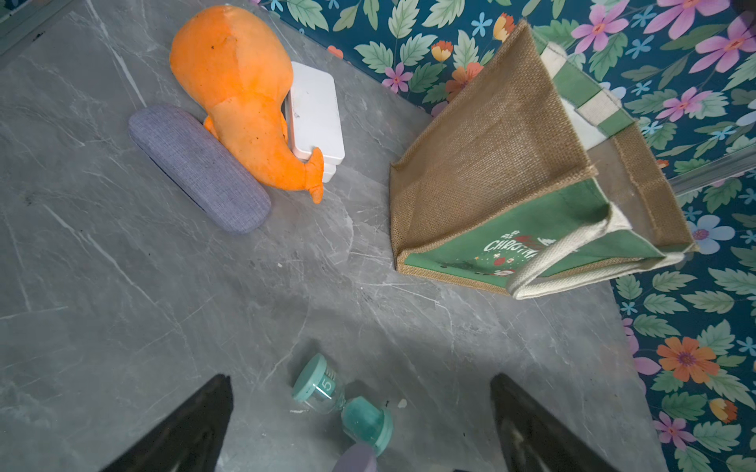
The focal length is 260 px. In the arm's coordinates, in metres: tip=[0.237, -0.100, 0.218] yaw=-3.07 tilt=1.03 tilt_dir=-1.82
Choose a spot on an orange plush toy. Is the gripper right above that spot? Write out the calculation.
Orange plush toy: at (229, 58)
Spot straight below the gripper: (266, 385)
Error right in the picture: about -0.099 m
Error up in the picture: about 0.279 m
Picture right, in the arm's axes = (cos(yaw), sin(yaw)) = (cos(-3.07), sin(-3.07)) = (-0.997, -0.072)
Picture up, in the arm's axes = (-sin(yaw), cos(yaw)) = (0.072, -0.997)
Move = error right * picture right + error up * picture up = -0.099 * (-0.997, -0.072) + 0.279 * (0.072, -0.997) = (0.119, -0.271) m
Target = tip + move = (0.237, -0.100) + (0.119, -0.271) = (0.356, -0.371) m
Length of the move = sqrt(0.119^2 + (-0.271)^2) = 0.296 m
Lined up (within 0.02 m)? 0.296 >= 0.02, so no
